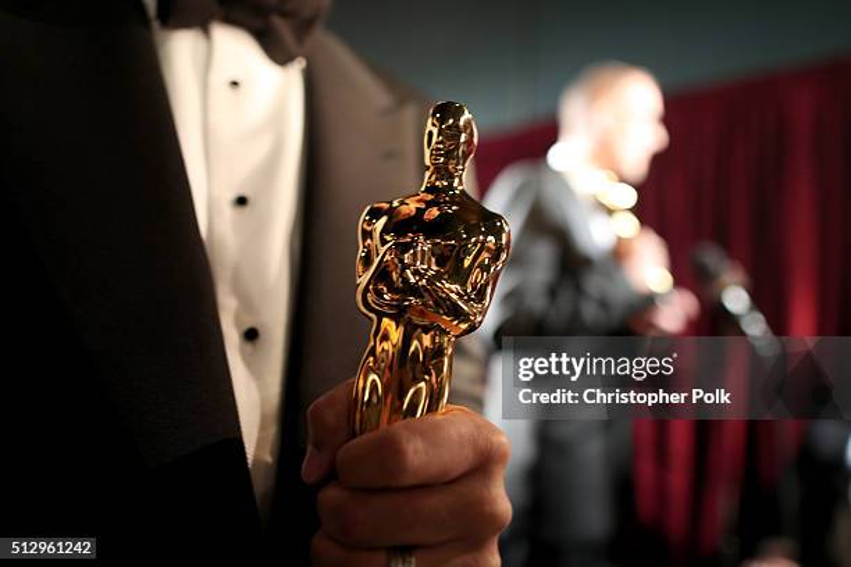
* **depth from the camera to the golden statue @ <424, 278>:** 596 mm
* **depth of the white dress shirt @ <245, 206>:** 812 mm
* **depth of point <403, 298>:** 600 mm
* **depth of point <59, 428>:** 682 mm
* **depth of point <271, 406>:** 784 mm
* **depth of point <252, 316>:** 792 mm
